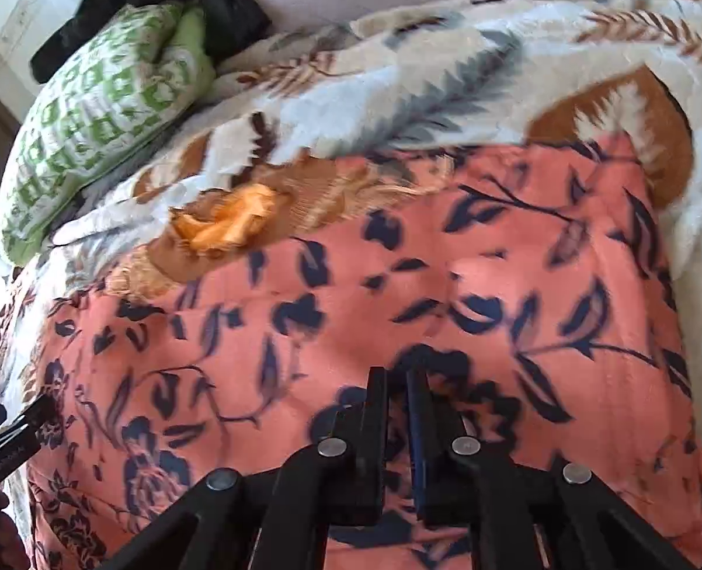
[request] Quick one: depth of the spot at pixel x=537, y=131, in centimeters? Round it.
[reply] approx. 18 centimeters
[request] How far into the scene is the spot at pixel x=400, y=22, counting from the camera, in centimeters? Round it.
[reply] approx. 32 centimeters
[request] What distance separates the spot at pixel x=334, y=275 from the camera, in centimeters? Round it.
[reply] approx. 17 centimeters
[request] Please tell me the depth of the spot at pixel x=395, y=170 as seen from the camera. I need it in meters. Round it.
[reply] approx. 0.20 meters
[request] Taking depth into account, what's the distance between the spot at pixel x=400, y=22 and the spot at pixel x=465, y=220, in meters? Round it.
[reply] approx. 0.31 meters
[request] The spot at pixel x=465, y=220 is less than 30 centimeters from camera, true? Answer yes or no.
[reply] yes
